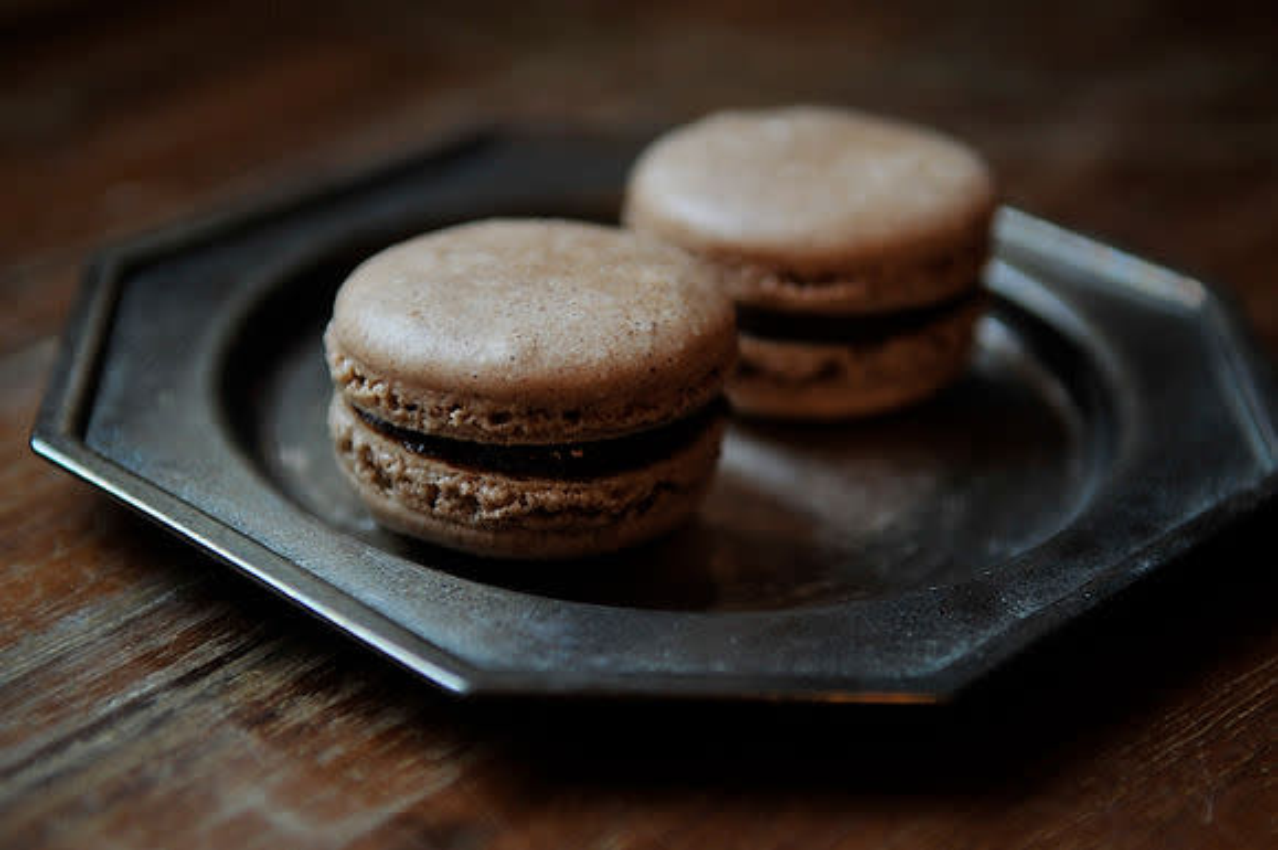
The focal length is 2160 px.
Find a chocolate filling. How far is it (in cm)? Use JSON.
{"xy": [559, 455], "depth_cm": 23.6}
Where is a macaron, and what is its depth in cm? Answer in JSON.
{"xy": [528, 387], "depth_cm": 23.1}
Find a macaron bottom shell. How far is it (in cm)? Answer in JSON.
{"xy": [519, 497], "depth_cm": 23.8}
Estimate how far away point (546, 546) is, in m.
0.242
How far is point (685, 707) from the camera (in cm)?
20.9
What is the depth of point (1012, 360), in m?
0.298
